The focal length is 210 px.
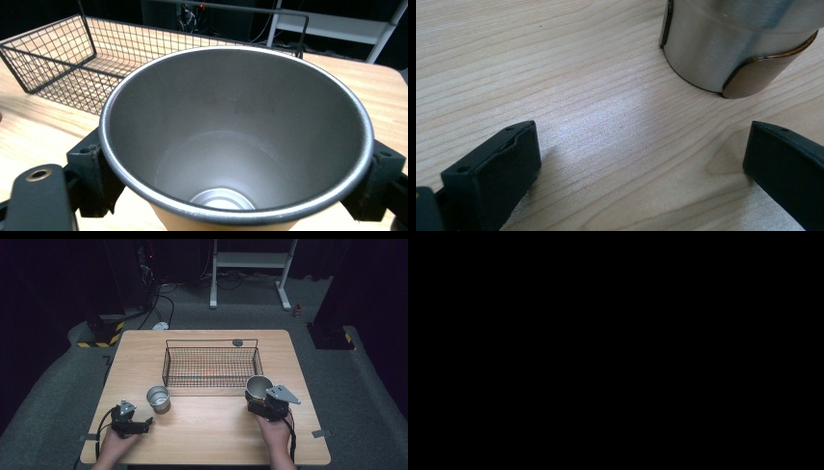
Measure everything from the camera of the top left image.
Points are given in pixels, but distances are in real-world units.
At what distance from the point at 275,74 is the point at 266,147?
0.134 feet

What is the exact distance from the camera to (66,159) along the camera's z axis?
0.756ft

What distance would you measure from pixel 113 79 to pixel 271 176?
0.320 metres

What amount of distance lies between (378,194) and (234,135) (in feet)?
0.238

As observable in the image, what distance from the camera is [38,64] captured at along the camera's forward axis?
384mm

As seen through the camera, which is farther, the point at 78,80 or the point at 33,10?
the point at 33,10

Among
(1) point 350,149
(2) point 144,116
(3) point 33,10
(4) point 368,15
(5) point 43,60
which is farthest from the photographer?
(4) point 368,15

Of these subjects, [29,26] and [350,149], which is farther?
[29,26]

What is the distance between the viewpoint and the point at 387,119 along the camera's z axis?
0.285 meters

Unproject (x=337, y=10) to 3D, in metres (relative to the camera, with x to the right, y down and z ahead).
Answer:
(1.035, -0.815, 1.607)

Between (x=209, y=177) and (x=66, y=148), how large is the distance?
0.636 feet

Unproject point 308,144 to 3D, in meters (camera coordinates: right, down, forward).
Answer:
(0.046, 0.013, 0.091)

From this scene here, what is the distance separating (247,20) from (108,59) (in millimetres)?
1329

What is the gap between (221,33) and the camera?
6.006 ft

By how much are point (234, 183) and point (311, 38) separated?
2.146m

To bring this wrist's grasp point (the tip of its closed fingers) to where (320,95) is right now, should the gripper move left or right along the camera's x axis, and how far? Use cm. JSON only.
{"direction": "right", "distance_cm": 3.9}

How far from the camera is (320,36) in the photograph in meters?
1.828

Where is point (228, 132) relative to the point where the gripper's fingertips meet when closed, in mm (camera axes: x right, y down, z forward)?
(6, 4, 15)

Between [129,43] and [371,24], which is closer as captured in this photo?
[129,43]

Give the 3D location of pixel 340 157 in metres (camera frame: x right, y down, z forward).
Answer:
(0.047, 0.014, 0.071)

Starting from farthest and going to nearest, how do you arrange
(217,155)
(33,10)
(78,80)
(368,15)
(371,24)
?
(368,15) > (371,24) > (33,10) > (78,80) > (217,155)

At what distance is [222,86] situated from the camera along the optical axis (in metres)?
0.111

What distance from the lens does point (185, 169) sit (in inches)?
4.90

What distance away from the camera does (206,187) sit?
13.7 cm

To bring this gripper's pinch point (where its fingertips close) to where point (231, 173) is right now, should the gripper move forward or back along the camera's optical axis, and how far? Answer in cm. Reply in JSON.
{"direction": "forward", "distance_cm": 2.4}

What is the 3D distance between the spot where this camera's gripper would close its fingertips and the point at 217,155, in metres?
0.028

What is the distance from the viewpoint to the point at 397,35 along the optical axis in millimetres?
1553
